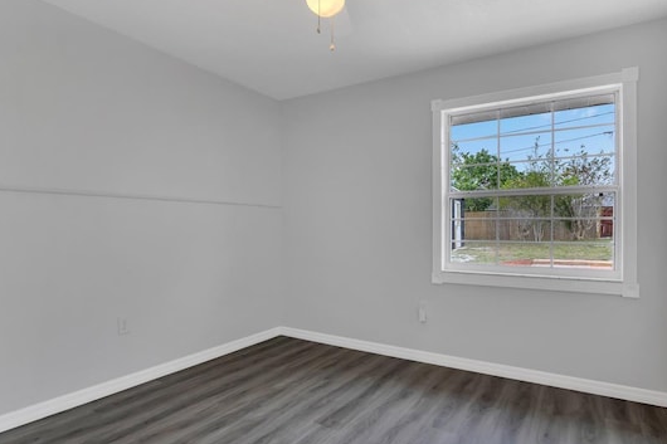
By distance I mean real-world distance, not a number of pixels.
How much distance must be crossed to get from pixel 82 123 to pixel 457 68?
2.93m

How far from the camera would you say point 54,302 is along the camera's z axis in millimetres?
2503

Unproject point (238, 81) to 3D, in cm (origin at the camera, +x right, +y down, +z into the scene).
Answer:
(-92, -137, 376)

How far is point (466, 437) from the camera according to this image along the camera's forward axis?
83.5 inches

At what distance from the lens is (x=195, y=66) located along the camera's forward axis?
3.43 m

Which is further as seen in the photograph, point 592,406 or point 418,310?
point 418,310

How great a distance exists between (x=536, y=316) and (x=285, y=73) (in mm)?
3020

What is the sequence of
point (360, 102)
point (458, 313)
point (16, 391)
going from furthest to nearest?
point (360, 102) > point (458, 313) > point (16, 391)

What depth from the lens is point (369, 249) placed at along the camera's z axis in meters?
3.71

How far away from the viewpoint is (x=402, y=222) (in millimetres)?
3524

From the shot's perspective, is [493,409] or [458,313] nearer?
[493,409]

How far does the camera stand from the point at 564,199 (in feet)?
9.45

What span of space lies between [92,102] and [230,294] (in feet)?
6.43

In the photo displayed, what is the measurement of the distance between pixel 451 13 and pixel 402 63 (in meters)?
0.81

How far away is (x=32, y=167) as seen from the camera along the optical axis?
8.01 feet

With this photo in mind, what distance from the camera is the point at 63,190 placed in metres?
2.57

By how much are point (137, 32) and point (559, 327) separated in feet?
12.6

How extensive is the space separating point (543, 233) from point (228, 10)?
283 centimetres

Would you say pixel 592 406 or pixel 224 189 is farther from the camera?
pixel 224 189

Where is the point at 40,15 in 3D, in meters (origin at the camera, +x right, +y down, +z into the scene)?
(-1.85, -1.31, 2.51)

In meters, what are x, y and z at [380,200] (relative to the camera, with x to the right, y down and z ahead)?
(0.47, -0.20, 3.66)

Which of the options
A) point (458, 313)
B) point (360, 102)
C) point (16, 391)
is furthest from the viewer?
point (360, 102)

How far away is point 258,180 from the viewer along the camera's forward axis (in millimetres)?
4051
